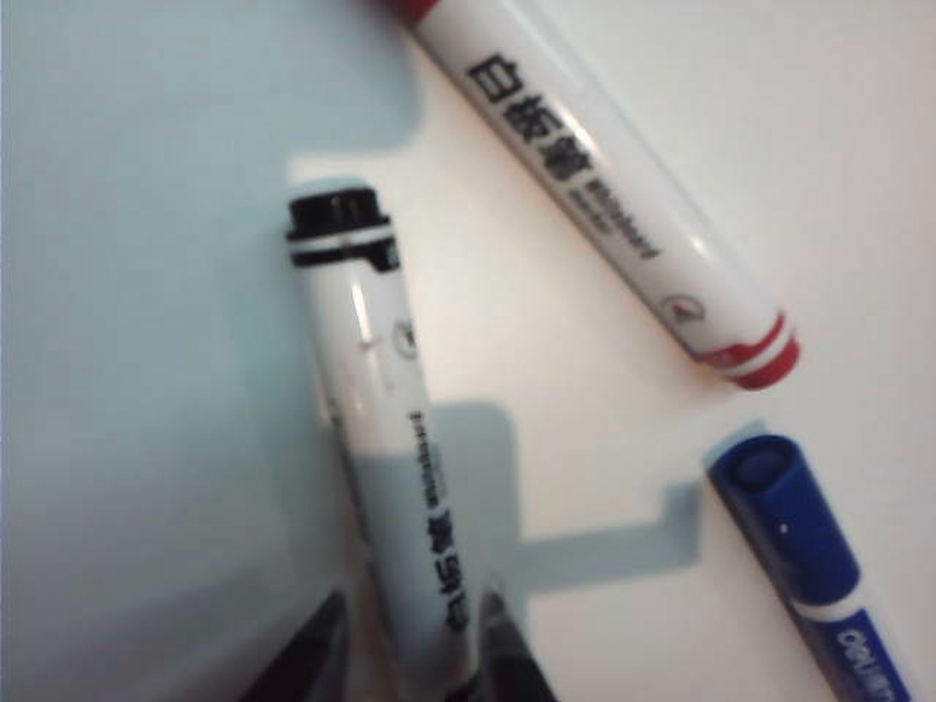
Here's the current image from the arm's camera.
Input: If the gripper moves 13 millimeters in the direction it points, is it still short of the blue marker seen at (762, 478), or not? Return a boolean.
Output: true
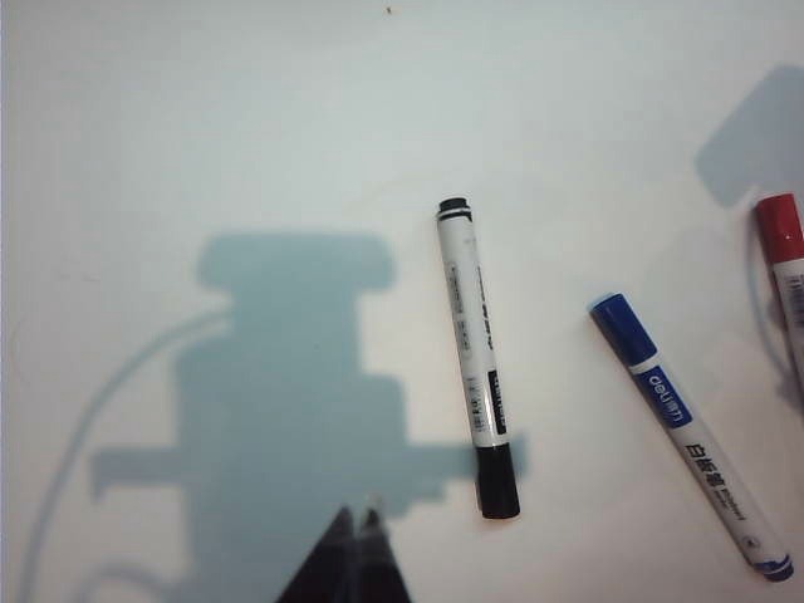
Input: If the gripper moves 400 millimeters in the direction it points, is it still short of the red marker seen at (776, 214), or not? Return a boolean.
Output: false
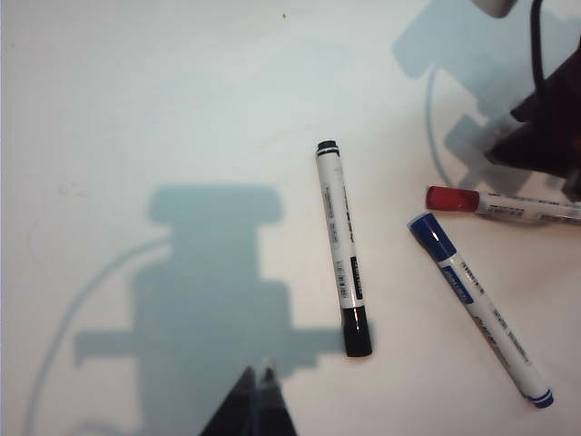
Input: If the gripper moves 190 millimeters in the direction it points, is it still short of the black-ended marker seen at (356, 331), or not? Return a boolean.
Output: false
